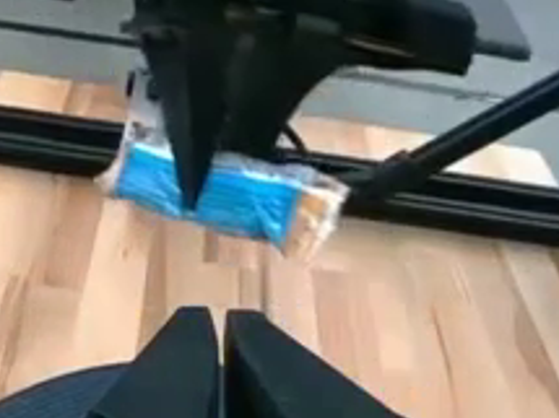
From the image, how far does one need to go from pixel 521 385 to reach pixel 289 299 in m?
0.174

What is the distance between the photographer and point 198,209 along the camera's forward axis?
33.8 centimetres

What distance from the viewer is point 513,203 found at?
829 mm

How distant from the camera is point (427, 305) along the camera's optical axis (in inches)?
27.18

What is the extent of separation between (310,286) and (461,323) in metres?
0.118

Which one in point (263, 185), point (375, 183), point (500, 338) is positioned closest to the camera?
point (263, 185)

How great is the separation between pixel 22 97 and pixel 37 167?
0.125 m

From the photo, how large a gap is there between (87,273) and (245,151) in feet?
1.070

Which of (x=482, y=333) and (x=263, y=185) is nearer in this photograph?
(x=263, y=185)

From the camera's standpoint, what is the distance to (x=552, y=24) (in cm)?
372.4

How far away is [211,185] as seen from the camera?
0.334 metres

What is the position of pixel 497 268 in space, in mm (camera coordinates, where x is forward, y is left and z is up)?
(753, -181, -50)

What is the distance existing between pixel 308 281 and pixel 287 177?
1.181 ft

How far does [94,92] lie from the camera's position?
852mm

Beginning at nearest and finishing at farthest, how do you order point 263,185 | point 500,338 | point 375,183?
point 263,185, point 500,338, point 375,183

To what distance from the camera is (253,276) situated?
2.196 ft

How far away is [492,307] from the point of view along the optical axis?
70.6 cm

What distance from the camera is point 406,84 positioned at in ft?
9.684

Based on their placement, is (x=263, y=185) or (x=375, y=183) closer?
(x=263, y=185)

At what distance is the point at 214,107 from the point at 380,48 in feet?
0.229

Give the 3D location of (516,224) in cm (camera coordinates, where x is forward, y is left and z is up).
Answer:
(79.5, -20.6, -1.4)

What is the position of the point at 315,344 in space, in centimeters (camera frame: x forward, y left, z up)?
(62.2, -2.4, -9.7)
